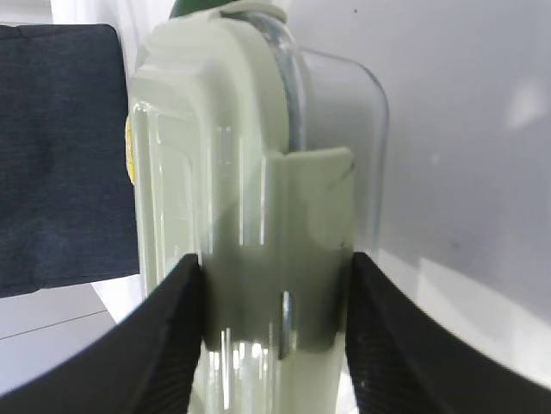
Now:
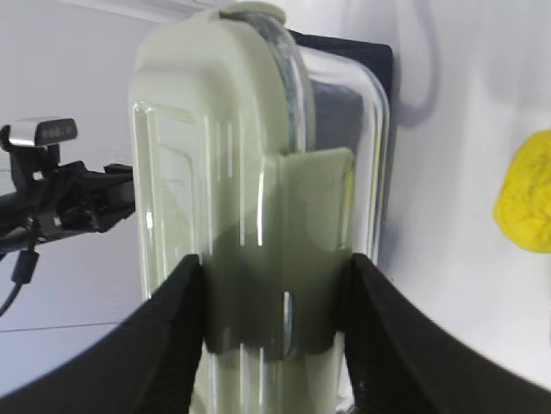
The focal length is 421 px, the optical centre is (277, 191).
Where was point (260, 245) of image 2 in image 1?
moved
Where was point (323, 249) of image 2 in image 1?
moved
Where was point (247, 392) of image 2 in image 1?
moved
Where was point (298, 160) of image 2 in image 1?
moved
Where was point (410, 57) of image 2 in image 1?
[123, 32]
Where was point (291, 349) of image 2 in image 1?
moved
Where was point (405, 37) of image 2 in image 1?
[118, 13]
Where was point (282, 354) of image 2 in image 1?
moved
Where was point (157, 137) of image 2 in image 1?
moved
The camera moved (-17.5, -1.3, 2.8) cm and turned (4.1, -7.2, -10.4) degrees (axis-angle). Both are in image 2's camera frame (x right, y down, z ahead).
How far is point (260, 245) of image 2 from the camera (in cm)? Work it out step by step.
Same point in image 1: it moved, so can't triangulate
Depth by eye ≈ 9.4 cm
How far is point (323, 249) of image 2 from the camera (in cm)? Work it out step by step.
Same point in image 1: it moved, so can't triangulate
Depth by eye ≈ 9.7 cm
